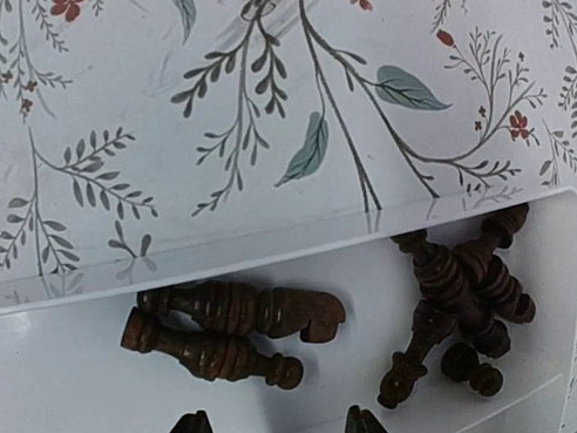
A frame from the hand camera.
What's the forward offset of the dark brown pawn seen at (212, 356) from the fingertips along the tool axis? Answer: 0.027 meters.
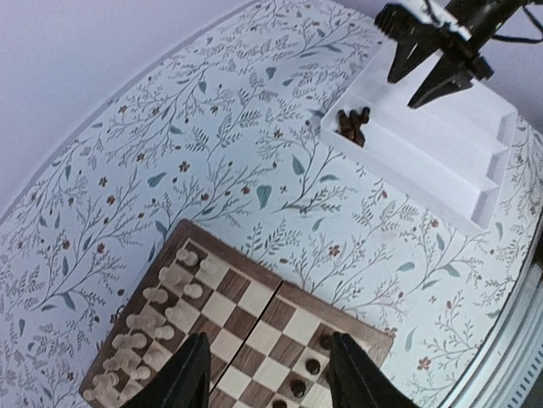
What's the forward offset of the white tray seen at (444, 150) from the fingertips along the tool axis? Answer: 0.307 meters.
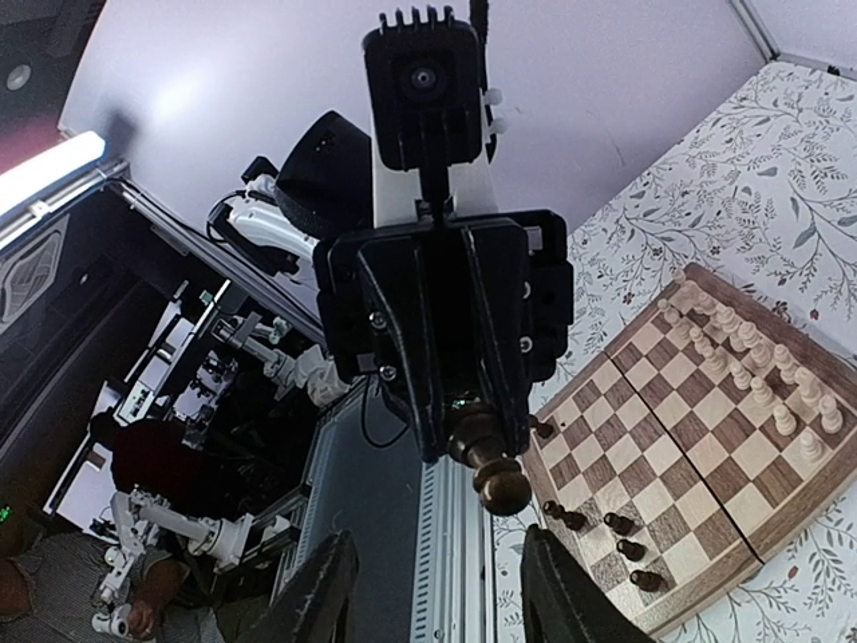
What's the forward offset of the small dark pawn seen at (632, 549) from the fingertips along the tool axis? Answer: 0.134 meters.
